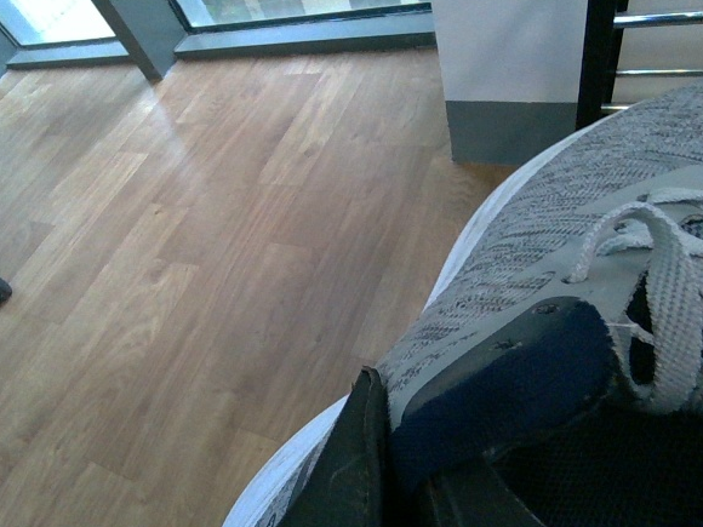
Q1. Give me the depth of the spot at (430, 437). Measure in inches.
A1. ~2.7 in

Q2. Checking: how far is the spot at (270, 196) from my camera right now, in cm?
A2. ~92.4 cm

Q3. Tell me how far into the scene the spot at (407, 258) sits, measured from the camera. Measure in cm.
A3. ~73.9 cm

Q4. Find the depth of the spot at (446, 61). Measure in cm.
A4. ~70.1 cm

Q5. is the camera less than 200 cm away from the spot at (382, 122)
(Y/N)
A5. Y

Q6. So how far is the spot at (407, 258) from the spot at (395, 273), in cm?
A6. ~3.1 cm

